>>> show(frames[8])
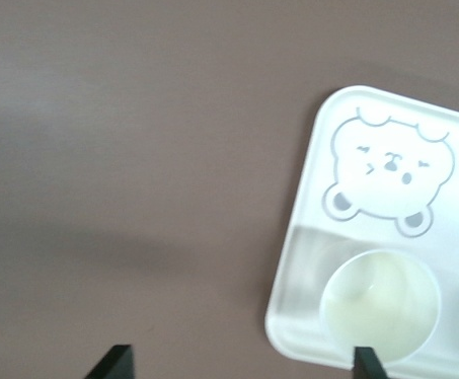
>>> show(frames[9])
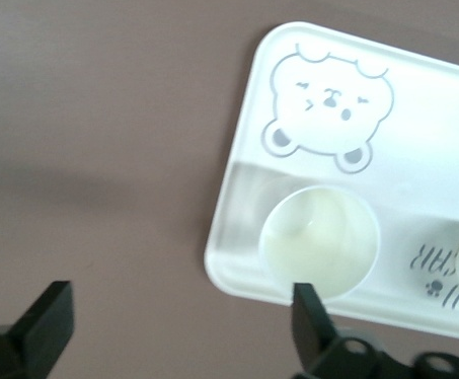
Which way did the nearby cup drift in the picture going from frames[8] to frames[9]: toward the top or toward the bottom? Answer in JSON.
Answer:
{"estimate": "toward the top"}
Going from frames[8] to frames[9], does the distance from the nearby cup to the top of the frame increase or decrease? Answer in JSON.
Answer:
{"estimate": "decrease"}
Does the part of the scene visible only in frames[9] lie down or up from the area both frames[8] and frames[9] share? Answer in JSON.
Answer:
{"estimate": "down"}
